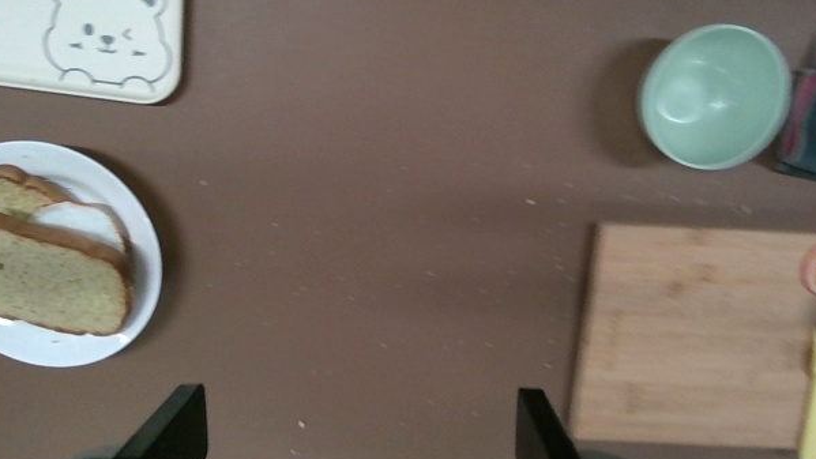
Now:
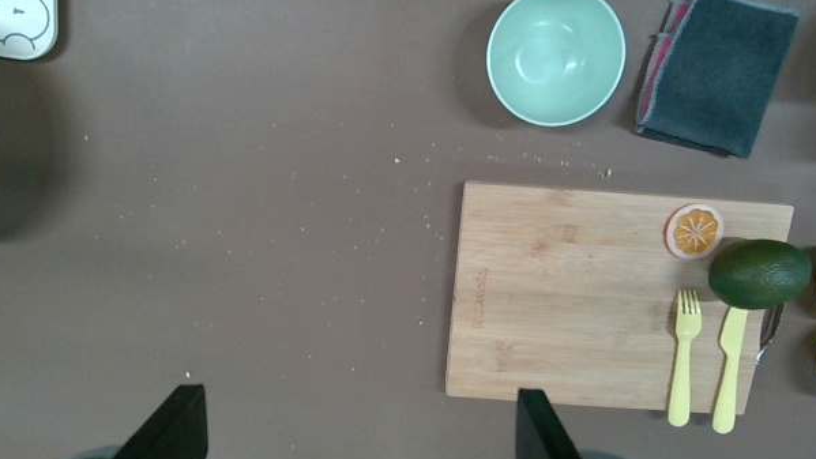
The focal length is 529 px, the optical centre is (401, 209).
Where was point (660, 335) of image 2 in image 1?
[793, 373]
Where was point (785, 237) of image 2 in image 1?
out of view
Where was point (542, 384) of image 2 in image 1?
[672, 425]
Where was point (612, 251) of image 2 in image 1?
[749, 290]
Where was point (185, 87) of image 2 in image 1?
[312, 129]
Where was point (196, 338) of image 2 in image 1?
[312, 386]
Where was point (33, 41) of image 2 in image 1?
[152, 84]
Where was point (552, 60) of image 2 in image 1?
[698, 99]
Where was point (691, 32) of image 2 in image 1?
out of view
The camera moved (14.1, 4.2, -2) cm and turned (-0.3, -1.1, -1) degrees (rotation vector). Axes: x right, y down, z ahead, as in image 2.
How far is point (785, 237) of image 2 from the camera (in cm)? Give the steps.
In image 1: out of view, so can't triangulate
Estimated depth ≈ 52.2 cm
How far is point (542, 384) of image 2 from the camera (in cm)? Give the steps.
In image 1: (672, 425)
Lens distortion: small
With the camera's turn undone = (672, 425) rotated by (0.3, 1.1, 1) degrees = (681, 429)
Disparity in x = 681 − 542 = 139 px
Pixels from centre = 681 − 401 = 280 px
Depth = (focal length × move right − pixels from centre × move ahead) ÷ disparity = (529 × 14.1 − 280 × (-2)) ÷ 139 = (7458.9 − (-560)) ÷ 139 = 8018.9 ÷ 139 = 57.7 cm
